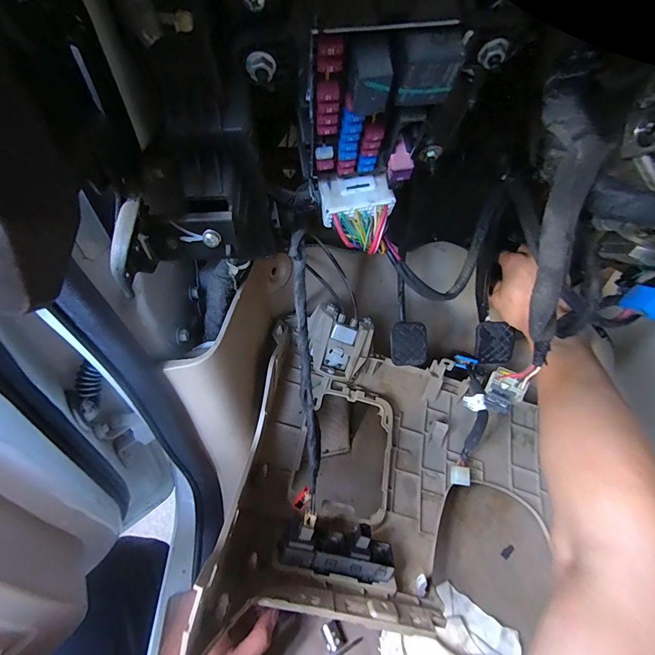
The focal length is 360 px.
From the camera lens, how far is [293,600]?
30.5 cm

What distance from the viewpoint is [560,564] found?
0.250 metres

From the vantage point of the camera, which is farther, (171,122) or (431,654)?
(431,654)

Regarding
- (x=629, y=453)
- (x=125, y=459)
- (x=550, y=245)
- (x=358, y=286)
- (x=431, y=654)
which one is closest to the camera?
(x=550, y=245)

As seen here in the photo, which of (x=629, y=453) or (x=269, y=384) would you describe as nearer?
(x=629, y=453)

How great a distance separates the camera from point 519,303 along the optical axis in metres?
0.448

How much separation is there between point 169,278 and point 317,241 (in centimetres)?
21.1

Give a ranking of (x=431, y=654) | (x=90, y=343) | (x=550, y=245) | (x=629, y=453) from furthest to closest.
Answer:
(x=431, y=654) > (x=629, y=453) > (x=90, y=343) > (x=550, y=245)

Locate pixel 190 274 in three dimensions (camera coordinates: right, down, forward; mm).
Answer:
(-131, -50, 340)

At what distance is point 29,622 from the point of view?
29.5cm

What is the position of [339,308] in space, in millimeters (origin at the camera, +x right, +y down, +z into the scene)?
(17, -26, 484)

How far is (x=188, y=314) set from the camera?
1.090ft

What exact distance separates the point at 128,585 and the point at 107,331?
0.510 meters

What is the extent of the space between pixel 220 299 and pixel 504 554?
1.645 feet

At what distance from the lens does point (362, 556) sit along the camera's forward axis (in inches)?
13.93

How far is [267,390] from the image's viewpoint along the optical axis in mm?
399

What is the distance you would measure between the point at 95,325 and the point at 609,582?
1.126 feet

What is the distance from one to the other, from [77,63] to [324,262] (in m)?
0.394

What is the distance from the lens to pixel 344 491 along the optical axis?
0.544 meters

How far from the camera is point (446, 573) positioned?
46.9 centimetres

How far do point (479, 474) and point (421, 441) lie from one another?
91mm

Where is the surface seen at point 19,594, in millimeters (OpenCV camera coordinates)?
(-240, 209, 278)

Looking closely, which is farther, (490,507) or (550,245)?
(490,507)
